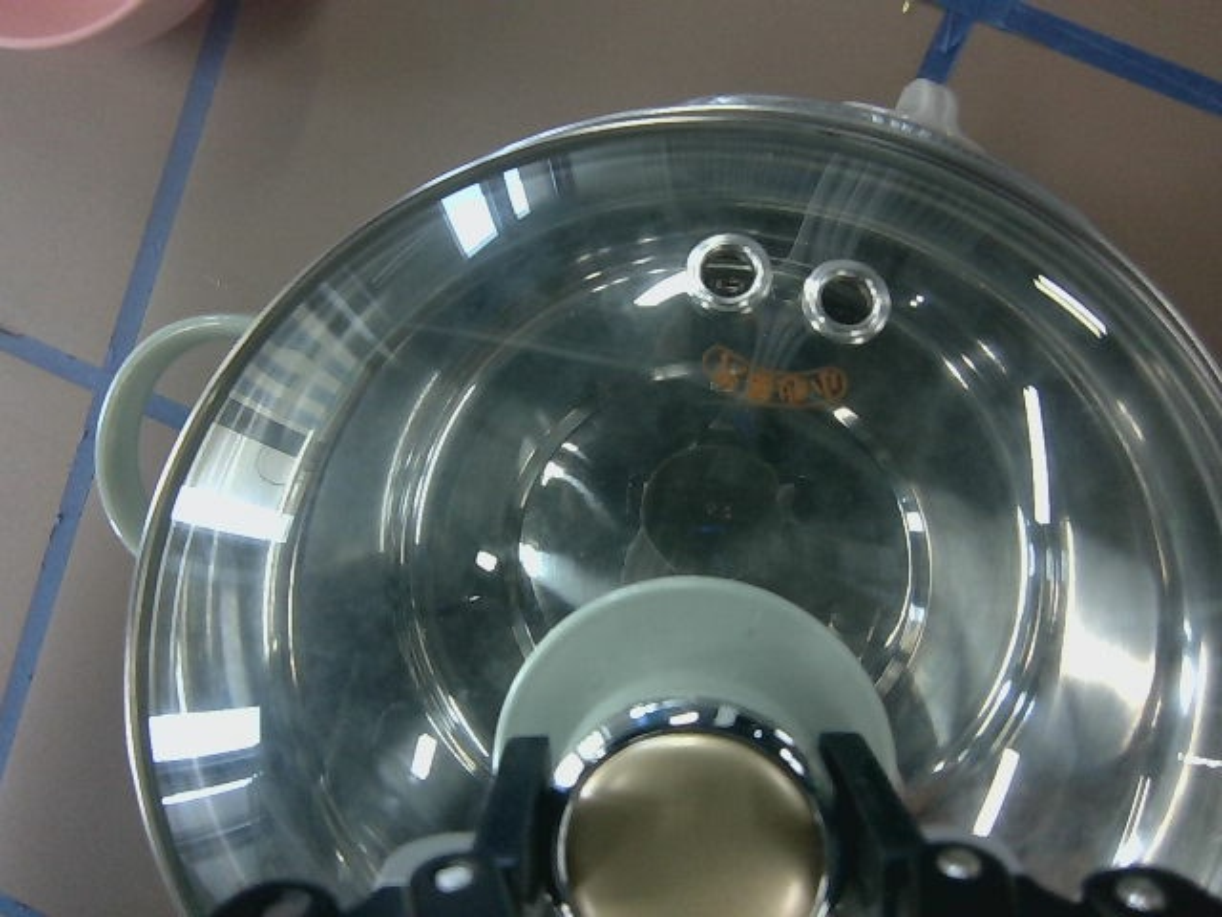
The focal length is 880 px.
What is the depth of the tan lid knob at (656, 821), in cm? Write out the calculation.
Real size ≈ 3.9 cm
Opposite edges: (562, 821), (821, 821)
Size in pixels = 821 - 562 = 259 px
Depth = focal length × real size / size in pixels = 880 × 3.9 / 259 = 13.3 cm
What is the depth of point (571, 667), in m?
0.154
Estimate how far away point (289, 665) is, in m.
0.218
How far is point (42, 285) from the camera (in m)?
0.344
